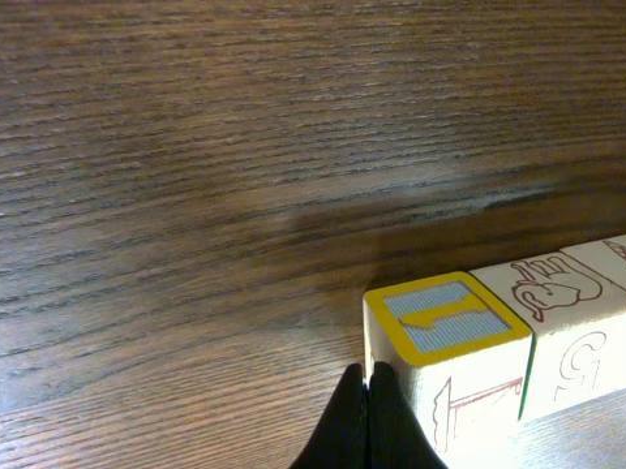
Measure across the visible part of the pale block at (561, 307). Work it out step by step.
Physical size ≈ 3.7 cm
Edges: (543, 256), (593, 397)
Size in pixels = √((593 − 543)² + (397 − 256)²) = 150 px
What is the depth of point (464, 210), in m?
0.108
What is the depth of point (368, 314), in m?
0.102
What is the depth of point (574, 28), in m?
0.099
